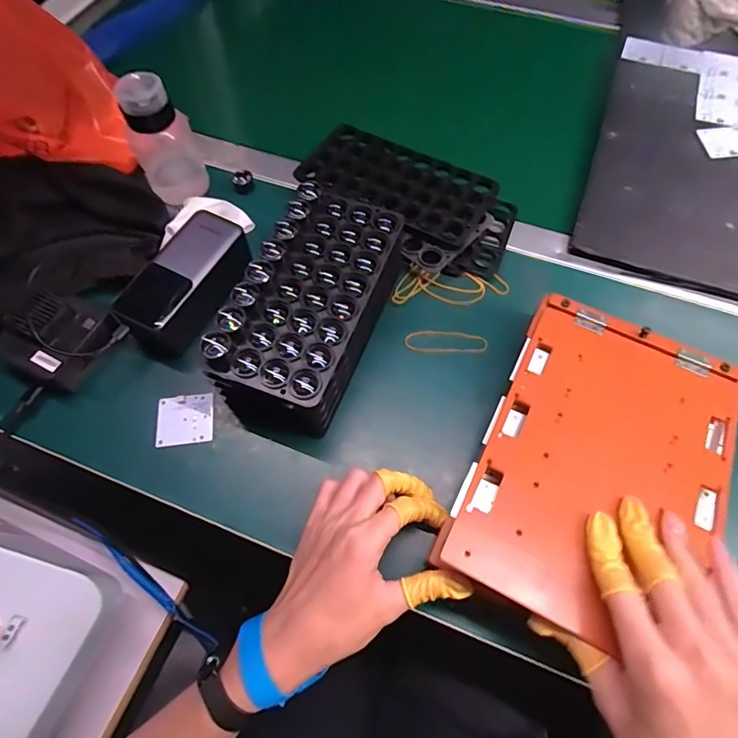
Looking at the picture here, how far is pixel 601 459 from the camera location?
32.9 centimetres

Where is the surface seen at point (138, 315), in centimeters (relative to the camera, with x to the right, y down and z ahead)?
(-19.9, -4.6, 39.6)

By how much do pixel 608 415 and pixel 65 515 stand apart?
572mm

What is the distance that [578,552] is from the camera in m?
0.290

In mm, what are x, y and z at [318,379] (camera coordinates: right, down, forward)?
(-37, 7, 334)

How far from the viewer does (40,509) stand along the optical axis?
0.523 metres

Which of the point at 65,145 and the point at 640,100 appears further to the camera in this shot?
the point at 640,100

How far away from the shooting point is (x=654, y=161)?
49.5cm

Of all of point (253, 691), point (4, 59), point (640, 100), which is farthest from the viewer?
point (640, 100)

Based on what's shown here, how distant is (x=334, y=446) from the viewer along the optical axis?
1.293 feet

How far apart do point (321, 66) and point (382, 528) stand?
2.704 feet

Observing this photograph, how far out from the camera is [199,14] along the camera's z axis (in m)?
0.721

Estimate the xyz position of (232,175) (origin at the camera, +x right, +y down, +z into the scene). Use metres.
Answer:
(-0.150, -0.212, 0.504)

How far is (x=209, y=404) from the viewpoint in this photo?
1.316 feet

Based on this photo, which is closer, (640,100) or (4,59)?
(4,59)

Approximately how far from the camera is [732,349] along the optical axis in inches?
16.41

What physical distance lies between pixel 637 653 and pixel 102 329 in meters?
0.436

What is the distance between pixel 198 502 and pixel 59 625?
0.654 feet

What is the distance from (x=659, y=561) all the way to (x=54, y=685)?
0.509 metres

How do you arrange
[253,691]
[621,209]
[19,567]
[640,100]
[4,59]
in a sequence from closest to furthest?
[253,691], [4,59], [19,567], [621,209], [640,100]

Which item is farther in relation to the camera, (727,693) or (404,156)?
(404,156)

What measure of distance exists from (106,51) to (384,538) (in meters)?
0.681

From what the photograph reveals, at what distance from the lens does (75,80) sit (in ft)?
1.445
